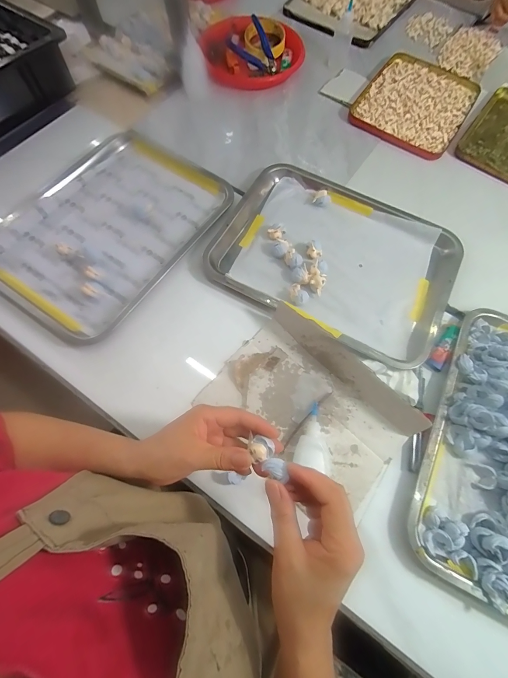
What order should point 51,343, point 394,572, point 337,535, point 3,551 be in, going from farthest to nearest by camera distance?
point 51,343 → point 394,572 → point 337,535 → point 3,551

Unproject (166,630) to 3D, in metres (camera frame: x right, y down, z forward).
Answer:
(-0.063, 0.208, 0.220)

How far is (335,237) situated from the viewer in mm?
504

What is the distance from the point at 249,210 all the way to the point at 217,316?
19.6 cm

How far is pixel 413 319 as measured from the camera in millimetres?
457

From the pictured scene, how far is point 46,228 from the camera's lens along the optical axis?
1.617 feet

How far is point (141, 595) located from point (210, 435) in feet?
0.42

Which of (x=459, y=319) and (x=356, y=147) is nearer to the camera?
(x=459, y=319)

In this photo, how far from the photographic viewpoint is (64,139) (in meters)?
0.57

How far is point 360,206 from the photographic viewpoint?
1.723 feet

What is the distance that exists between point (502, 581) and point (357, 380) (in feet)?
0.80

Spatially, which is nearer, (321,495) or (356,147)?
(321,495)

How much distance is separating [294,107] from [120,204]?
1.338ft

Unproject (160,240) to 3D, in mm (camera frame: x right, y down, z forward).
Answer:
(-150, -158, 493)

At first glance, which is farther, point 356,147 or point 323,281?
point 356,147

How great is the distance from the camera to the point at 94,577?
217 millimetres

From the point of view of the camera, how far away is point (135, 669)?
19.2 cm

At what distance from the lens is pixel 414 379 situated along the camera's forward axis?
0.41 meters

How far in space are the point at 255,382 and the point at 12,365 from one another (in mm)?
1168

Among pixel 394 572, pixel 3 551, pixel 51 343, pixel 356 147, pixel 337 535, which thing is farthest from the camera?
pixel 356 147

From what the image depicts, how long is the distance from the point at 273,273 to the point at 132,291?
214 mm

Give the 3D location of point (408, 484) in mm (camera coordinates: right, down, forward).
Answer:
(187, 176, 373)

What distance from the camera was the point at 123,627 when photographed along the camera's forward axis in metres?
0.21
